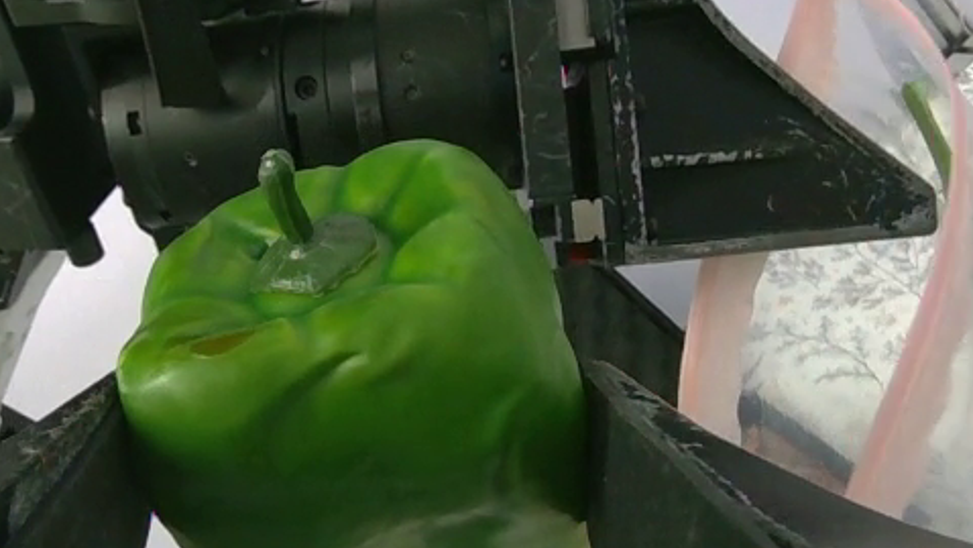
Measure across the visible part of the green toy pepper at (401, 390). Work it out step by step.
True size ≈ 6.4 cm
Opposite edges: (136, 465), (569, 343)
Size in the image = √((569 - 136)² + (465 - 343)²) = 450 px
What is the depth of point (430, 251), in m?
0.124
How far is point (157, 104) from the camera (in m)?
0.220
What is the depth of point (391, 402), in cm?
11.4
